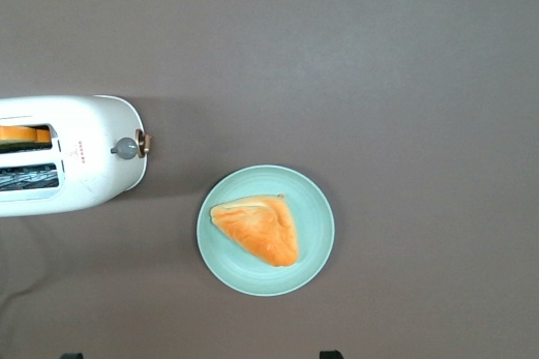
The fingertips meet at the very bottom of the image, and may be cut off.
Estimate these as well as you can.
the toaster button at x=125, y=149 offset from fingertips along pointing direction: 29.8 centimeters.
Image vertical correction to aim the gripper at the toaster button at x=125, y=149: Up.
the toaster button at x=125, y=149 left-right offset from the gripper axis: Left: 10.8 centimeters.
